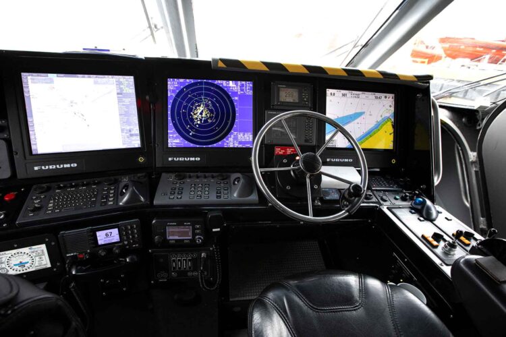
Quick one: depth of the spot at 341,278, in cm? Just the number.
85.0
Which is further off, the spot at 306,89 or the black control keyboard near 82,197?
spot at 306,89
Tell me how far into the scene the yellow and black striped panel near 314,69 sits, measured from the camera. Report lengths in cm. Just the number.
106.3
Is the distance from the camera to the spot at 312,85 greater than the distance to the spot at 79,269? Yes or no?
Yes
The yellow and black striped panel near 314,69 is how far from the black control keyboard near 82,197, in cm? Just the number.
84.6
